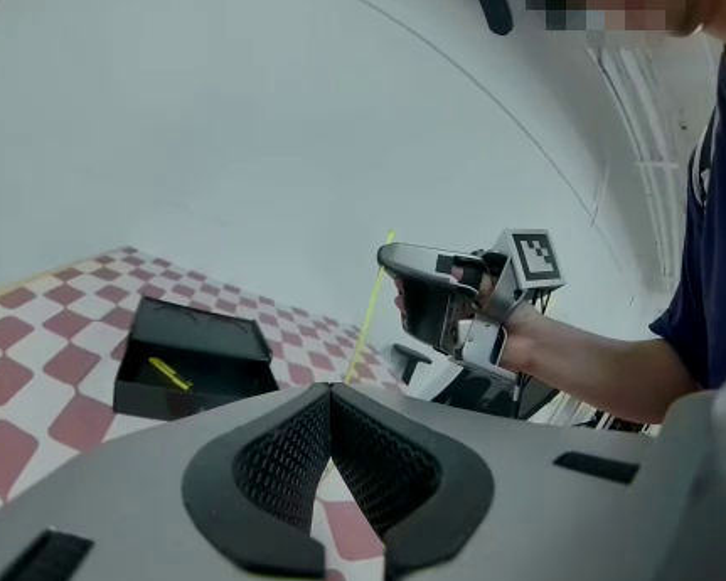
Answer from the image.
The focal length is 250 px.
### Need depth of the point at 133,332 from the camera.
29.3 centimeters.

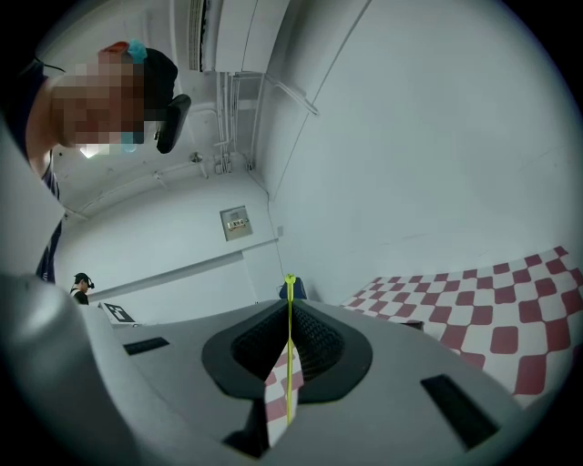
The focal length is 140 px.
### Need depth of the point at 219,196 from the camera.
235.5 centimeters.

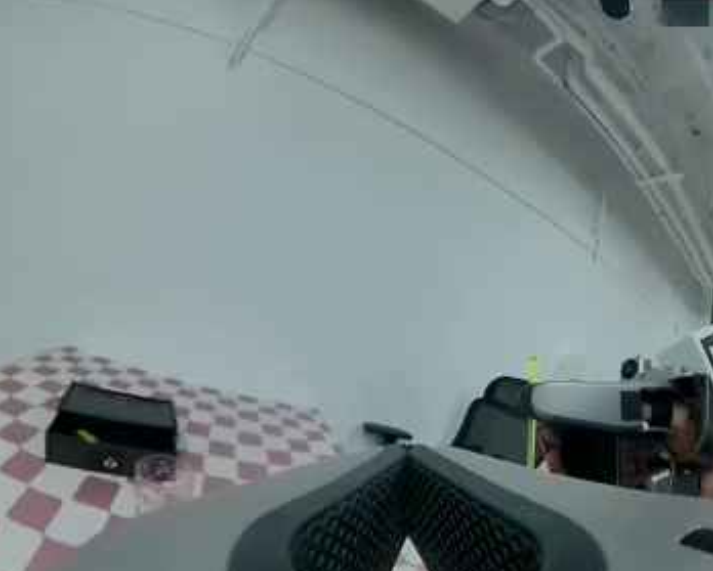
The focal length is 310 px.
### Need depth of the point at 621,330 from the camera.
208.0 centimeters.

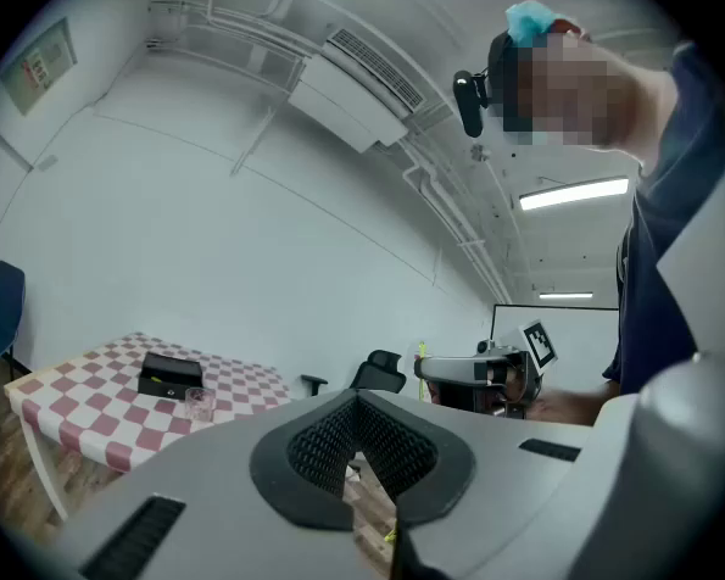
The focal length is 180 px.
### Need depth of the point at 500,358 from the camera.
18.1 centimeters.

